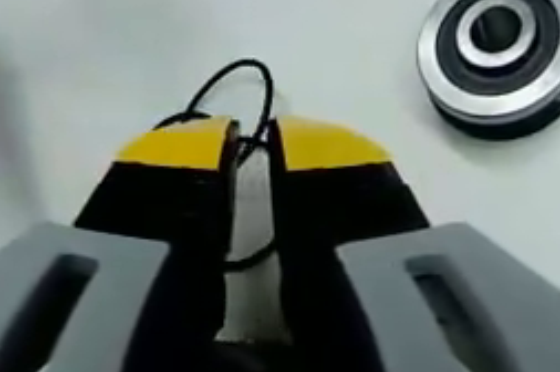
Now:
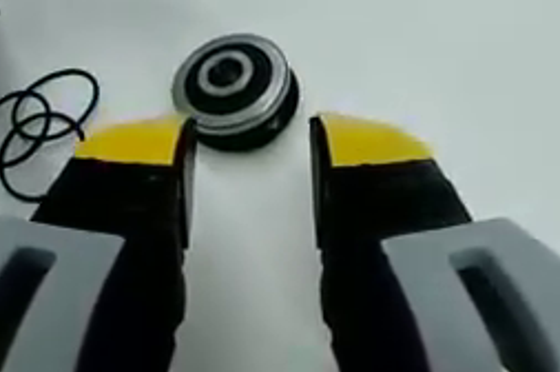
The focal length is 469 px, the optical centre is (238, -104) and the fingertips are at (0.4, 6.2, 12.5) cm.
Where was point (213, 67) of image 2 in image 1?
[475, 24]
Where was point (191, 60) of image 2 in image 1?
[447, 18]
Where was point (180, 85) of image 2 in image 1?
[427, 53]
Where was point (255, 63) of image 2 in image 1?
[537, 15]
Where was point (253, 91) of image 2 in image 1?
[537, 58]
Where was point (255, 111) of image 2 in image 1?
[545, 86]
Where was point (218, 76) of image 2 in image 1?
[482, 37]
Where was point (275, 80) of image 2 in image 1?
out of view
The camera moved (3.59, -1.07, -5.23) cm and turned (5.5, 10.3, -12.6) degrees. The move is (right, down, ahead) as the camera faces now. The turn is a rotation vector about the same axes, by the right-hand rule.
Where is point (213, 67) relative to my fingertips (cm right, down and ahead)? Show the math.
Match in image 1: (475, 24)
Lens distortion: too large to triangulate
Estimated depth ≈ 15.6 cm
Right of the camera ≈ -0.9 cm
Down from the camera ≈ 6.0 cm
From the fingertips = (right, down, depth) - fingertips = (-0.9, 6.0, 15.6) - (0.4, 6.2, 12.5) = (-1.3, -0.2, 3.1) cm
Is that point where the fingertips would close? no
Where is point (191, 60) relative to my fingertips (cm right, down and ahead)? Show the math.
Match in image 1: (447, 18)
Lens distortion: too large to triangulate
Estimated depth ≈ 16.4 cm
Right of the camera ≈ -1.7 cm
Down from the camera ≈ 6.0 cm
From the fingertips = (right, down, depth) - fingertips = (-1.7, 6.0, 16.4) - (0.4, 6.2, 12.5) = (-2.1, -0.2, 3.9) cm
Is that point where the fingertips would close? no
